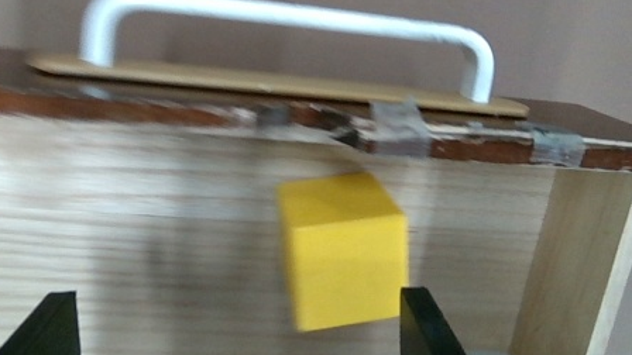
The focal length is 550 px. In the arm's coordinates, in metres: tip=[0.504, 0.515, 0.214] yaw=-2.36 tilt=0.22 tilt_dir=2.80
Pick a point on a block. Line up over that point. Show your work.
Block: at (344, 247)
Going straight down, the gripper lands at: (231, 163)
Gap right in the image ≈ 0.043 m
Gap up in the image ≈ -0.016 m
Image right, in the arm's axes = (cos(yaw), sin(yaw)) = (cos(-2.36), sin(-2.36)) = (-0.710, -0.704)
Image up, in the arm's axes = (-sin(yaw), cos(yaw)) = (0.704, -0.710)
Move = gap right × image right + gap up × image up = 0.043 × (-0.710, -0.704) + (-0.016) × (0.704, -0.710) = (-0.042, -0.019) m
Target = tip + move = (0.504, 0.515) + (-0.042, -0.019) = (0.462, 0.496) m
Length of the move = √((-0.042)² + (-0.019)²) = 0.046 m
Lined up already (within 0.02 m)? 0.046 ≥ 0.02, so no
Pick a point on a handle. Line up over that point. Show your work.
Handle: at (288, 20)
Going straight down, the gripper lands at: (231, 163)
Gap right in the image ≈ 0.024 m
Gap up in the image ≈ 0.072 m
Image right, in the arm's axes = (cos(yaw), sin(yaw)) = (cos(-2.36), sin(-2.36)) = (-0.710, -0.704)
Image up, in the arm's axes = (-sin(yaw), cos(yaw)) = (0.704, -0.710)
Move = gap right × image right + gap up × image up = 0.024 × (-0.710, -0.704) + 0.072 × (0.704, -0.710) = (0.034, -0.068) m
Target = tip + move = (0.504, 0.515) + (0.034, -0.068) = (0.538, 0.447) m
Length of the move = √(0.034² + (-0.068)²) = 0.076 m
Lined up already (within 0.02 m)? 0.076 ≥ 0.02, so no
